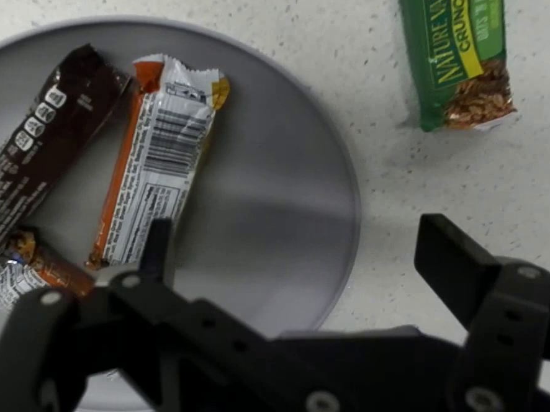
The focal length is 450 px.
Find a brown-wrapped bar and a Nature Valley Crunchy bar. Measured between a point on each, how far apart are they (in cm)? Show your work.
Brown-wrapped bar: at (33, 157), depth ≈ 20.9 cm
Nature Valley Crunchy bar: at (460, 34), depth ≈ 21.6 cm
Offset across the image ≈ 21.0 cm
Depth offset = 21.6 - 20.9 = 0.7 cm
Distance = sqrt(offset across the image^2 + depth offset^2) = sqrt(21.0^2 + 0.7^2) = 21.0 cm
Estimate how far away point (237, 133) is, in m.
0.246
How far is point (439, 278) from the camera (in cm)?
14.6
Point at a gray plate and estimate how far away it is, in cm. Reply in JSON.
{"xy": [274, 146], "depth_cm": 25.0}
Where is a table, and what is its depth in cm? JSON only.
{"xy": [355, 3], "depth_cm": 22.6}
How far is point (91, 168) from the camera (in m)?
0.246
